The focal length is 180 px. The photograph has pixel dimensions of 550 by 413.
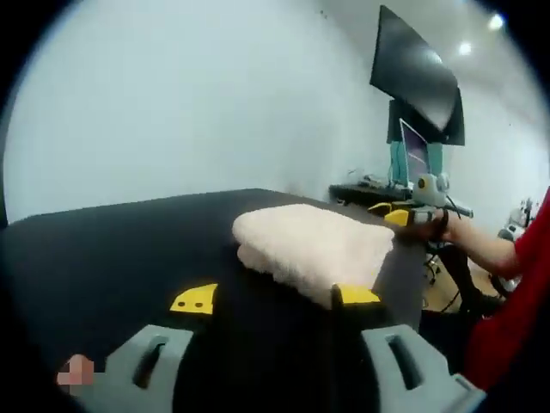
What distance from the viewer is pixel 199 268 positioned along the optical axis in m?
0.197

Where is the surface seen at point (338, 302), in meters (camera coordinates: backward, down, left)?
(-0.091, 0.055, -0.035)

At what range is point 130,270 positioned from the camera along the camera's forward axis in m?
0.156

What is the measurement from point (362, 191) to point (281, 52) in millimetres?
963

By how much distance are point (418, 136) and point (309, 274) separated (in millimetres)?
808

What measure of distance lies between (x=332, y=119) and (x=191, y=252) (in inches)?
44.58

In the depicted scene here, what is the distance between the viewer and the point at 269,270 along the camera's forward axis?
0.183m

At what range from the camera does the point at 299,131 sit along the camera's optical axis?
896 millimetres

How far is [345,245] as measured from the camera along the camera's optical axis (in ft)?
0.549

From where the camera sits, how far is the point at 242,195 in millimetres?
650

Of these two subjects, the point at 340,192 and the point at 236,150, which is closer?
the point at 236,150

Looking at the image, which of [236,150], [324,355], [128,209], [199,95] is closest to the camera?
[324,355]

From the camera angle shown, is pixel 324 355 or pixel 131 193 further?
pixel 131 193

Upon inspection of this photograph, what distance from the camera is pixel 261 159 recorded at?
79.4cm

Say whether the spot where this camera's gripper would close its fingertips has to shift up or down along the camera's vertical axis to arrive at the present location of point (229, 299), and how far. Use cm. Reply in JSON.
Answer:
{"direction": "down", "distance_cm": 3.9}

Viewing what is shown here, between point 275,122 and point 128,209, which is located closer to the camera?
point 128,209

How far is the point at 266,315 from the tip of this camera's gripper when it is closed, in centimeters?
4.9

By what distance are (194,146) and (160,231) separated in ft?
1.304

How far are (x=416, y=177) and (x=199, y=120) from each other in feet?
2.698

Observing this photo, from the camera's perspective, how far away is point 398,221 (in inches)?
11.26

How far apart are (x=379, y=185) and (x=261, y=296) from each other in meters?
1.406

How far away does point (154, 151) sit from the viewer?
0.474 m

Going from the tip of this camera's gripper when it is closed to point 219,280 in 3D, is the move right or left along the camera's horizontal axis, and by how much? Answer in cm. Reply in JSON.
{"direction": "left", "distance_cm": 6.3}

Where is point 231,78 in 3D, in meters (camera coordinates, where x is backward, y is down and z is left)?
(-0.575, -0.509, 0.187)

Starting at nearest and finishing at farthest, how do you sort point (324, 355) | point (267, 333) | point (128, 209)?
point (324, 355)
point (267, 333)
point (128, 209)

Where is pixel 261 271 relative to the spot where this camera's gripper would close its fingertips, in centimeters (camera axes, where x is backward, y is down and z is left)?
(-7.2, 2.2, 1.7)

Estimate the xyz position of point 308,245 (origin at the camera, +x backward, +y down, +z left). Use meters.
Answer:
(-0.158, 0.034, -0.027)
